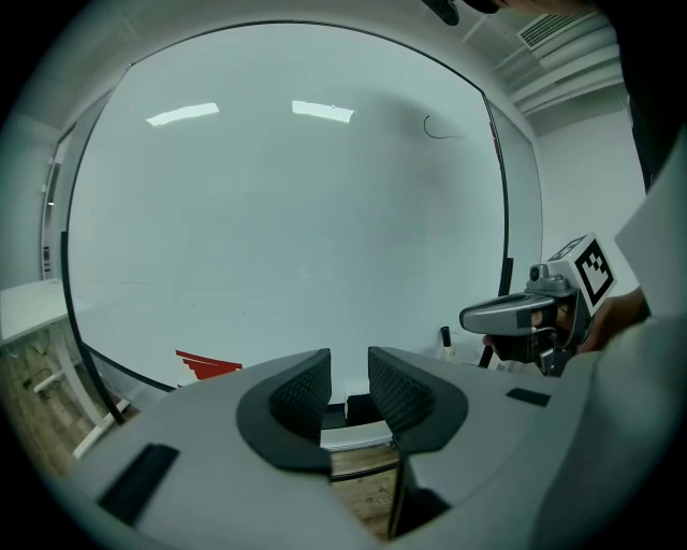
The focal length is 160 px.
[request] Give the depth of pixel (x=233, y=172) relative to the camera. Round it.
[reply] 0.18 m
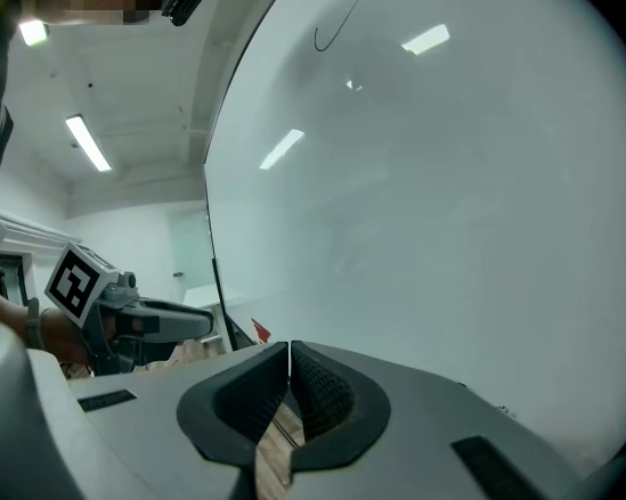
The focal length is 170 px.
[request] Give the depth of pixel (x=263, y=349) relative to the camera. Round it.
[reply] 0.09 m
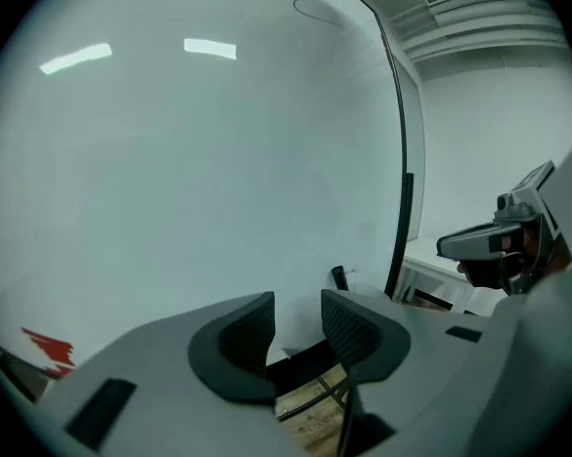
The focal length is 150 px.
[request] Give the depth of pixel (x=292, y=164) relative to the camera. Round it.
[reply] 0.14 m
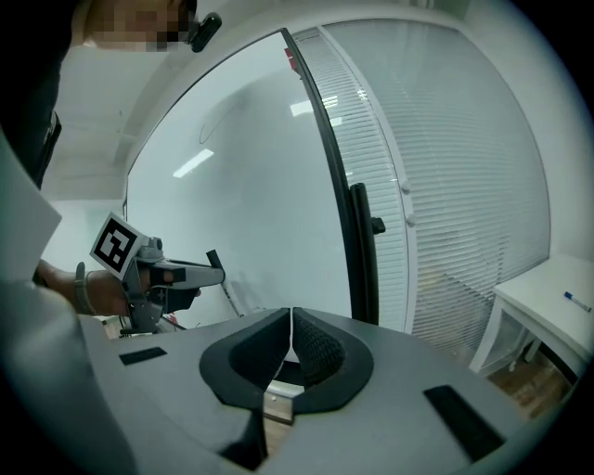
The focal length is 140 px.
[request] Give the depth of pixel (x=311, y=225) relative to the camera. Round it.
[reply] 0.20 m
